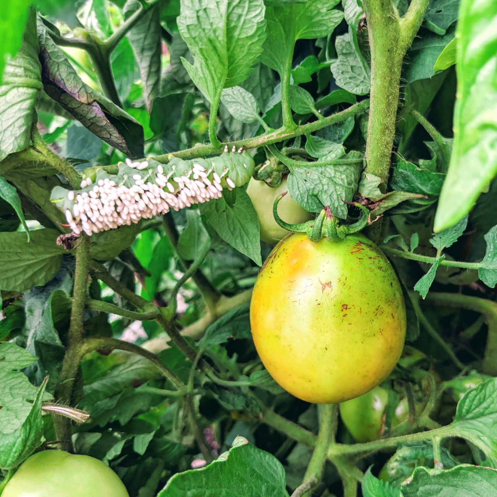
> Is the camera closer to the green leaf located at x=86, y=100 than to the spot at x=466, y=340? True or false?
True.
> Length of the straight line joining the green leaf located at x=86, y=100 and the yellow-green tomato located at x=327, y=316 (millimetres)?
Roughly 123 millimetres in a straight line.
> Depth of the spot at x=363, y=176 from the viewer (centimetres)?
I'd estimate 28.4 centimetres.
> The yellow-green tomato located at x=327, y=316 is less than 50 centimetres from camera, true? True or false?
True.
